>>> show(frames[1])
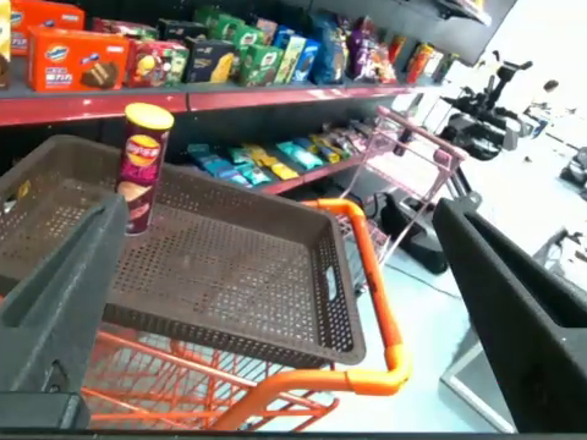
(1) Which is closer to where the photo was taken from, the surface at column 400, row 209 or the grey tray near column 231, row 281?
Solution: the grey tray near column 231, row 281
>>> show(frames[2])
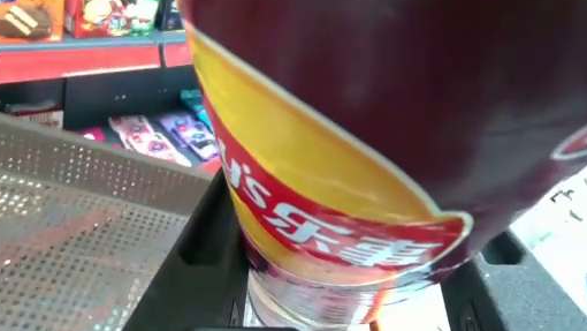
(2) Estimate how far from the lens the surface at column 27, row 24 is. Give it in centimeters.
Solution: approximately 51.0 cm
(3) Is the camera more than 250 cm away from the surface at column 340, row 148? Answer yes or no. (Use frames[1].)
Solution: no
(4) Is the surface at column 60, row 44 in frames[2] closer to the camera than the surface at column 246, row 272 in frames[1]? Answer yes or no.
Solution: yes
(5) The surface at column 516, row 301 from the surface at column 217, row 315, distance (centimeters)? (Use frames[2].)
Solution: approximately 6.0 cm
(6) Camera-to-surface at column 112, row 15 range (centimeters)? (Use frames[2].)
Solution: approximately 58.9 cm
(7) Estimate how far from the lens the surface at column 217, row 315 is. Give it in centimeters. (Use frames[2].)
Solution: approximately 7.5 cm
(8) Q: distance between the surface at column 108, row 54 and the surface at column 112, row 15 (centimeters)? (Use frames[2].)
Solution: approximately 6.0 cm
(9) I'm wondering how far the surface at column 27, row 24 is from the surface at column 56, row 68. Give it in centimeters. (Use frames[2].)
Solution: approximately 6.6 cm
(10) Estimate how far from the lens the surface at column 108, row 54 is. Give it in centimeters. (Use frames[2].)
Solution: approximately 61.1 cm
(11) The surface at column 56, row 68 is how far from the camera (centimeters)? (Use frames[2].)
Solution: approximately 55.6 cm
